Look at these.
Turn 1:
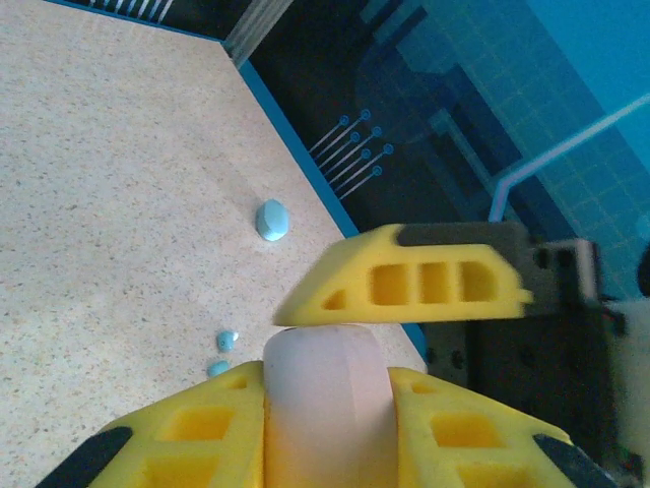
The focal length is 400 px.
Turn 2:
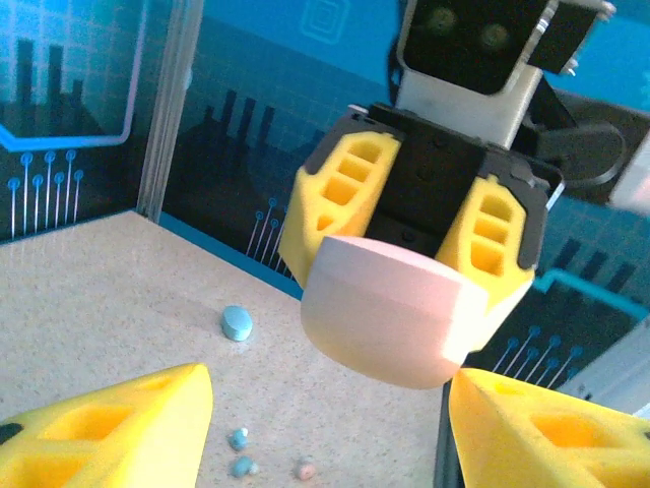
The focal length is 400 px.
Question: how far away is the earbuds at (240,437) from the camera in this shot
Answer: approx. 43.9 cm

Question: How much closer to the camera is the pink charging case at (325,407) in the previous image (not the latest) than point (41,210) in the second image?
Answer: 59.3 cm

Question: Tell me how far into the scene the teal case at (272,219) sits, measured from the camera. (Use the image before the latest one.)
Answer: approx. 54.0 cm

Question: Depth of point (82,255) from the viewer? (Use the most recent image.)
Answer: approx. 64.3 cm

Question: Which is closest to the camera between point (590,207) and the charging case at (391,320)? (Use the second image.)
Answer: the charging case at (391,320)

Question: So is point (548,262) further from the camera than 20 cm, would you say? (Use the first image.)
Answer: no

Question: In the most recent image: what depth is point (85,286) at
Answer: approx. 58.4 cm

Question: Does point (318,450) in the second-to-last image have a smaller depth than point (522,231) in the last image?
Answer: yes

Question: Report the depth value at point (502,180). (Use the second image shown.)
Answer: approx. 14.1 cm

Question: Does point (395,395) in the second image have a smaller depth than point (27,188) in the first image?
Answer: no

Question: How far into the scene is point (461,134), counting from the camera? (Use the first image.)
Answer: approx. 62.0 cm

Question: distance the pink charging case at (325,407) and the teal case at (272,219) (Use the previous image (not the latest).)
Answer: approx. 47.9 cm

